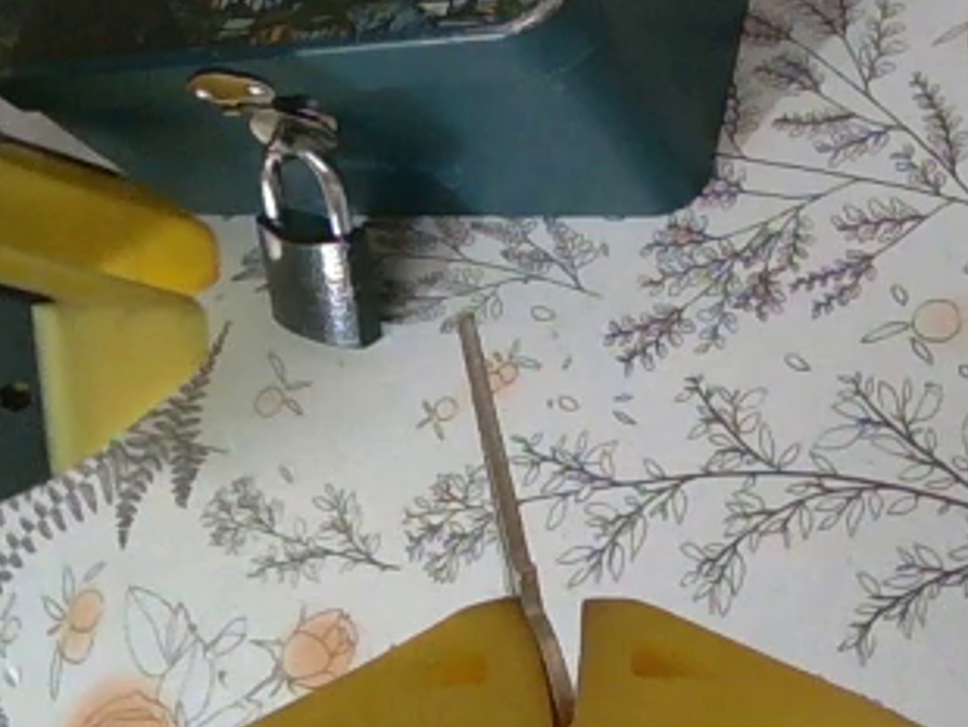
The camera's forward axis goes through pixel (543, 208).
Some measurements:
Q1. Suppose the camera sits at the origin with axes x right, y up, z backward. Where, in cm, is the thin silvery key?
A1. (0.1, -3.1, -7.4)

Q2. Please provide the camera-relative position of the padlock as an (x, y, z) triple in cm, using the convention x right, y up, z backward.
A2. (-5.0, -1.6, -28.1)

